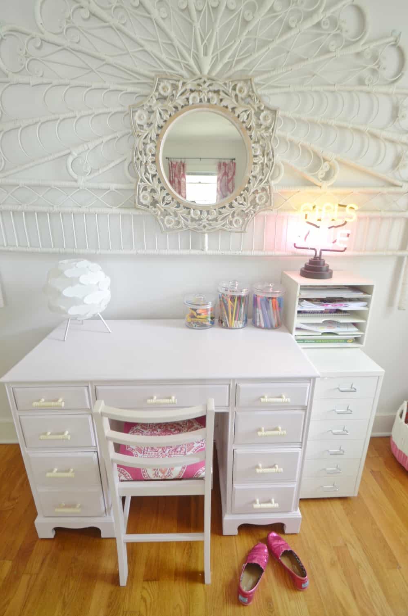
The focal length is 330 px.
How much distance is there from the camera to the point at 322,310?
171 cm

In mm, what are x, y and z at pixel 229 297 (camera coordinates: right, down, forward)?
(125, -54, 1638)

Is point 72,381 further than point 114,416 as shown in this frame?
Yes

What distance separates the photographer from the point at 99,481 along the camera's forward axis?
1.41m

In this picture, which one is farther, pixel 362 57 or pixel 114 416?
pixel 362 57

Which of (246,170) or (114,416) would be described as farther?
(246,170)

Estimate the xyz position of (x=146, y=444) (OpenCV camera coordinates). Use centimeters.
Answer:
(-18, 44, 105)

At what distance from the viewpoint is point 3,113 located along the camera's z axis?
151 cm

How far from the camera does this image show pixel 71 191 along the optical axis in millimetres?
1630

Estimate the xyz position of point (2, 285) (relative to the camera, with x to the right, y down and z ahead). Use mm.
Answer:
(-1088, -121, 1776)

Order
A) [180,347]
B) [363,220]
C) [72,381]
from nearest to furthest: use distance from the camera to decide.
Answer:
[72,381]
[180,347]
[363,220]

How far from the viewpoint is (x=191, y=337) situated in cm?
159

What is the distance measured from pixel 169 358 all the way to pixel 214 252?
641mm

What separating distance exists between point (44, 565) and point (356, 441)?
1502mm

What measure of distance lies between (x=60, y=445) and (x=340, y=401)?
125 centimetres

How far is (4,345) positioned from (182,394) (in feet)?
3.97

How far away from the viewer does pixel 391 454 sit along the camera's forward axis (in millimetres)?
2015

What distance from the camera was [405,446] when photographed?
6.07 ft

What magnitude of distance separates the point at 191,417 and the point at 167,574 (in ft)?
2.76

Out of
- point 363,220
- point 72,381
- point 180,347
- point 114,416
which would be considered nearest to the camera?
point 114,416

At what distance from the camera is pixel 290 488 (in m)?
1.46

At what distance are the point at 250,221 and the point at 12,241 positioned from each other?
1241 mm

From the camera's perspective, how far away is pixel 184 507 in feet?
5.47
